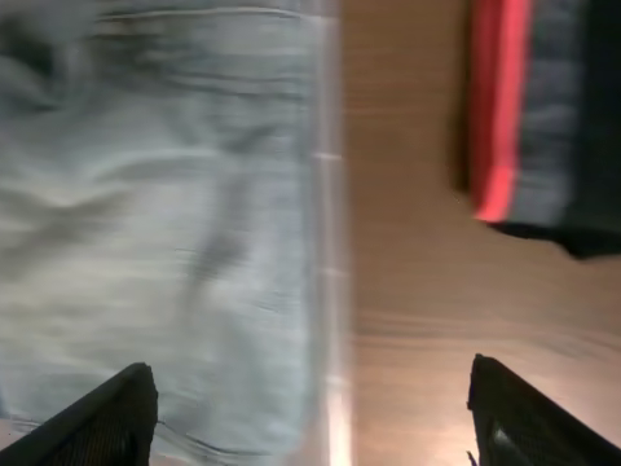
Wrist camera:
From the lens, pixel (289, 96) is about 29.4 cm away.
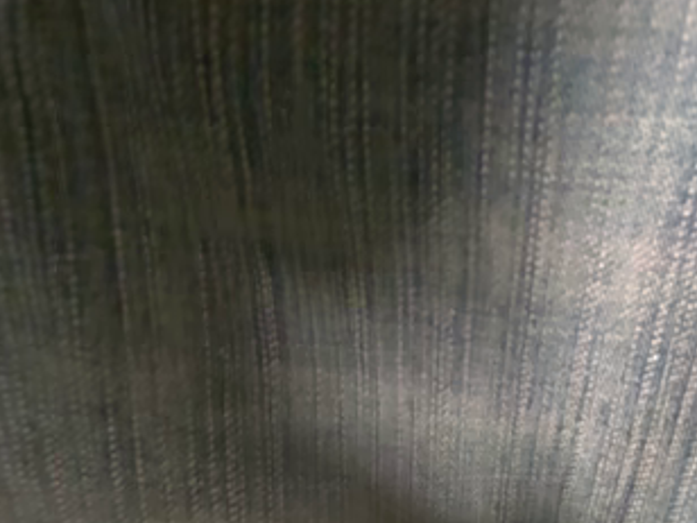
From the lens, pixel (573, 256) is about 7.1 cm away.
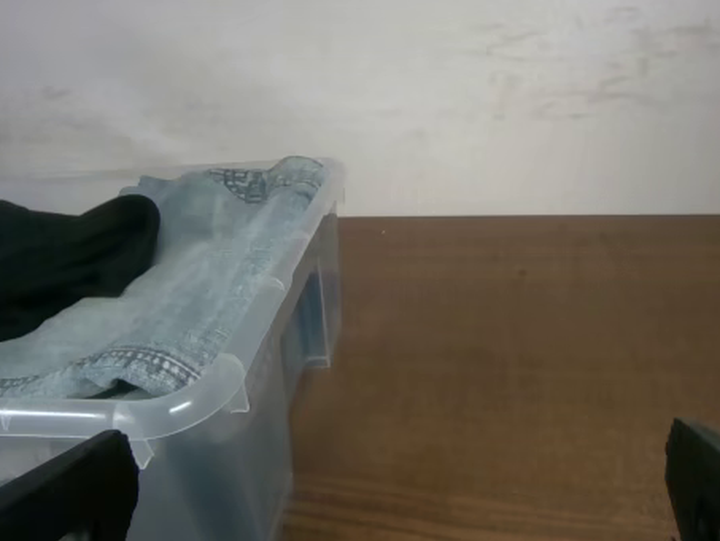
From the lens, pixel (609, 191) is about 56.9 cm away.
